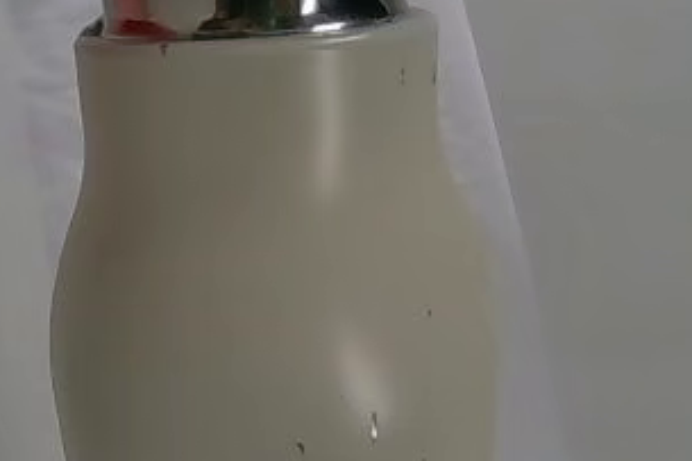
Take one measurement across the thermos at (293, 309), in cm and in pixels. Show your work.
True size ≈ 6.4 cm
Opposite edges: (53, 309), (493, 309)
Size in pixels = 493 - 53 = 440 px
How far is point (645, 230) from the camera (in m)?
0.76
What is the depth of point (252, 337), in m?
0.12
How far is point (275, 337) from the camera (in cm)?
11.5
